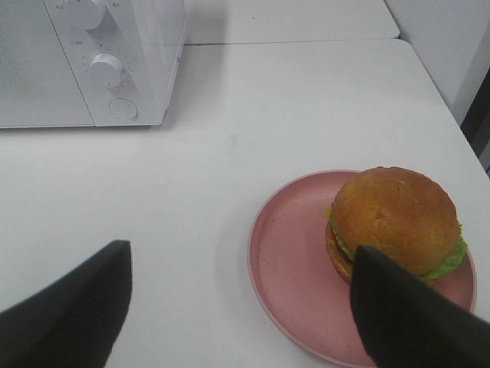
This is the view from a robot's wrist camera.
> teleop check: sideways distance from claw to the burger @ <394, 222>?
Right 4.6 inches
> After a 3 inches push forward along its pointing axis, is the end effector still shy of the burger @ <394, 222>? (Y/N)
Y
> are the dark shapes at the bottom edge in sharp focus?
No, they look blurry.
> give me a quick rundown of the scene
A burger sits toward the right side of a pink plate on a plain white surface. A grey panel with round knob-like parts is at the top left. Two dark, blurred gripper fingers come in from the bottom edge.
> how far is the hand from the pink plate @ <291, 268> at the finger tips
10.5 inches
